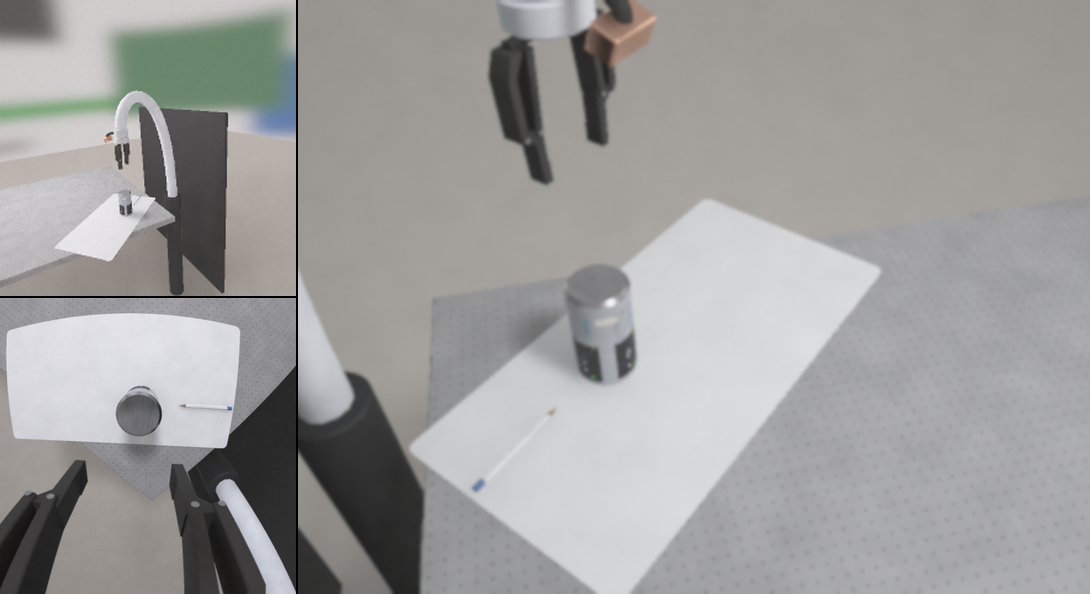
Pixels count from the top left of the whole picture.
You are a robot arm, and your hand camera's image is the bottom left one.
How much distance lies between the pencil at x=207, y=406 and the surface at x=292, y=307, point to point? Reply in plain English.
Somewhere around 14.3 in.
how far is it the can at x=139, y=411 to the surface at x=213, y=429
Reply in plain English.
About 8.2 in apart.
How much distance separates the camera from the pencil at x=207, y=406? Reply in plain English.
14.6 in or so.
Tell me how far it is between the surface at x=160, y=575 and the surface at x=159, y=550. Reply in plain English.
About 19.2 in, straight-line.
